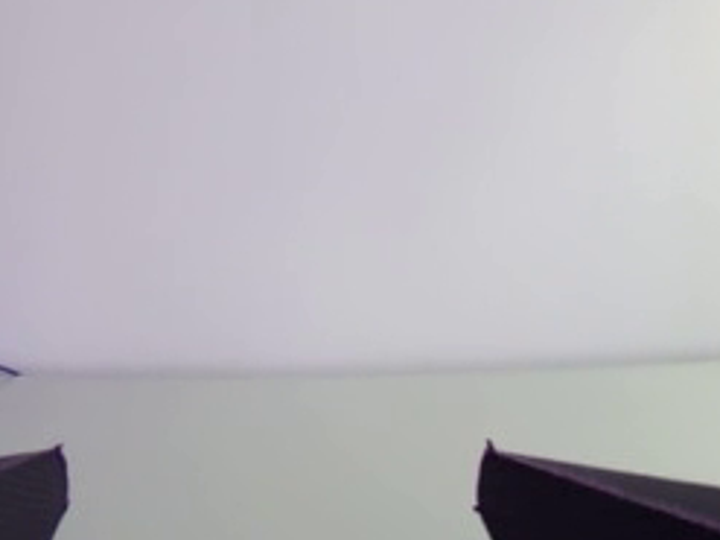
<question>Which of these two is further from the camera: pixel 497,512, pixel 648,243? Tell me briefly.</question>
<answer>Farther: pixel 648,243</answer>
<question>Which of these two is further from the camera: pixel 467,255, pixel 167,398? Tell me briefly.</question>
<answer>Farther: pixel 467,255</answer>
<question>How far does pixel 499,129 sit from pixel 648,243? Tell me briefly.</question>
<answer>Somewhere around 0.263 m.</answer>
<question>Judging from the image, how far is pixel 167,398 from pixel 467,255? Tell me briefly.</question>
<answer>About 0.395 m apart.</answer>
